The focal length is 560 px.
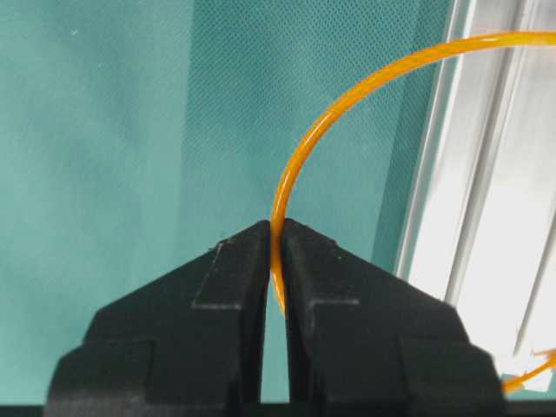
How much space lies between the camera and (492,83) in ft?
0.63

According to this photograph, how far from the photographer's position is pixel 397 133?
23.1 cm

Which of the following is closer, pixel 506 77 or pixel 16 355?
pixel 506 77

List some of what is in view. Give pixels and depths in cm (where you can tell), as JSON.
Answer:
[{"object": "orange strand", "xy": [349, 95]}, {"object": "rail", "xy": [495, 217], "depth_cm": 20.9}]

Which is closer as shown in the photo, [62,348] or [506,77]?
[506,77]

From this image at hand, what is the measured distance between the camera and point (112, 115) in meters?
0.23

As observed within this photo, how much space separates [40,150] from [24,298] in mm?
75

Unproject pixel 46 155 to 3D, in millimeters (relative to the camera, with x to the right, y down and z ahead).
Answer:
(-98, -27, 243)

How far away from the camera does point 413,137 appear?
0.23 metres

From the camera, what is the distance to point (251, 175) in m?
0.24

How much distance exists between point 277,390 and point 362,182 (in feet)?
0.40

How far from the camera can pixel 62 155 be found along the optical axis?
9.57 inches

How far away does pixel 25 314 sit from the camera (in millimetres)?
273

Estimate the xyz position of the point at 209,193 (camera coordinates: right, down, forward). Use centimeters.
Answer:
(-2.8, -1.0, 24.7)

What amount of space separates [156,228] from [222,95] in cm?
6.9

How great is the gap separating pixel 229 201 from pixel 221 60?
61 mm

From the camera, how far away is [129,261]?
26.4 cm
